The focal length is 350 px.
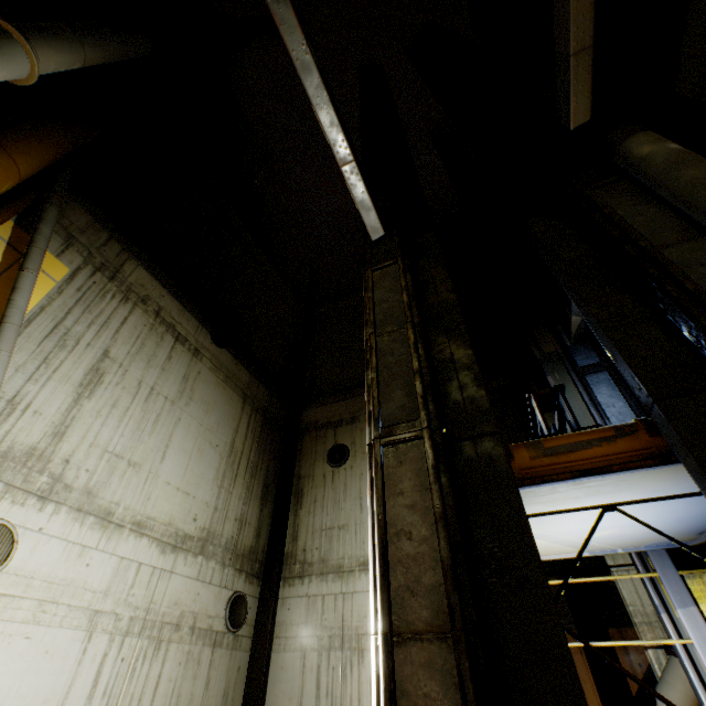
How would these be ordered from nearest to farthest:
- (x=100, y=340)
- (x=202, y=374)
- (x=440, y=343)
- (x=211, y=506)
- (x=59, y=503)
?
(x=440, y=343) → (x=59, y=503) → (x=100, y=340) → (x=211, y=506) → (x=202, y=374)

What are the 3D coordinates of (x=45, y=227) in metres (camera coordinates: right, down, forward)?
(-5.47, -2.23, 6.28)

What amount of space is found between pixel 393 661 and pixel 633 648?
7043 millimetres

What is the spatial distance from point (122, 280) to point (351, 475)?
8.14 meters

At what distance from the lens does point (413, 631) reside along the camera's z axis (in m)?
2.42

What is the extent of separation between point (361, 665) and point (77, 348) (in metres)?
9.02

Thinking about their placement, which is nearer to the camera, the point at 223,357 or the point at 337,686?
the point at 337,686

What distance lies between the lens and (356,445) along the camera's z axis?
1159 centimetres

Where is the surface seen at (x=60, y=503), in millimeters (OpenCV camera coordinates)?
(-4936, 2538, 5949)

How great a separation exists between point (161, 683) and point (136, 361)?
6333 mm

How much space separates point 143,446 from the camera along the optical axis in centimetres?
765

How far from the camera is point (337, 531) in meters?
10.0

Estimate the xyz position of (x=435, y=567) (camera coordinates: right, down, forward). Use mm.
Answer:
(607, 1584, 2605)

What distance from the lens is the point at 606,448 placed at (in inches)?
130

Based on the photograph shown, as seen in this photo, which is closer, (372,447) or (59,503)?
(372,447)

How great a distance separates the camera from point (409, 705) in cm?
219

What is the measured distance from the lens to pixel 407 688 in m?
2.24

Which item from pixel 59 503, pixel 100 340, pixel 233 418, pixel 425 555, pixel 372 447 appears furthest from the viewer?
pixel 233 418

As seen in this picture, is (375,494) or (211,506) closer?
(375,494)

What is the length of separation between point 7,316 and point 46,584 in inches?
166

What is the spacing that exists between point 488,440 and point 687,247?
2.73 meters

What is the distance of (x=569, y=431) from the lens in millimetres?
3859

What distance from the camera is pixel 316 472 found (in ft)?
37.9
